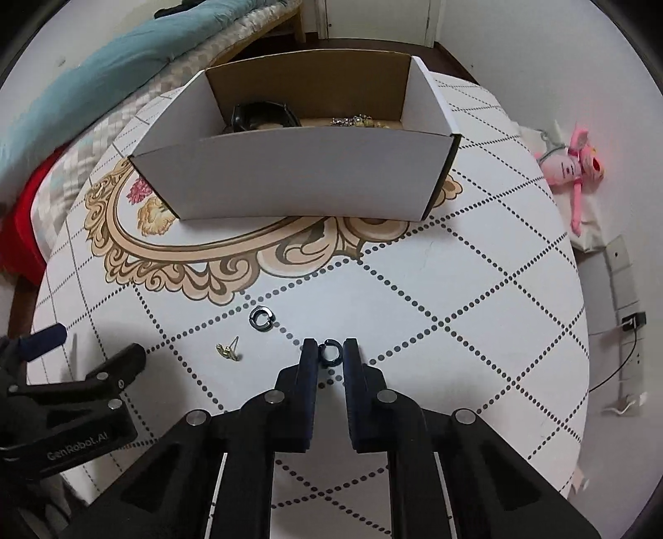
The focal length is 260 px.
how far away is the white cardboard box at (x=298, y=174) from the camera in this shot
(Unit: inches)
4.9 inches.
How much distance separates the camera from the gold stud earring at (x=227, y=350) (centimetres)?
12.8 centimetres.
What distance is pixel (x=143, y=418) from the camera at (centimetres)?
11.4 centimetres.
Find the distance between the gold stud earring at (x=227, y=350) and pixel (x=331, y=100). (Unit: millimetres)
206 millimetres.
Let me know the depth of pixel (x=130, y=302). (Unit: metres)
0.143 metres.
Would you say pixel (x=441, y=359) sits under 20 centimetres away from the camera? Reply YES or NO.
YES.
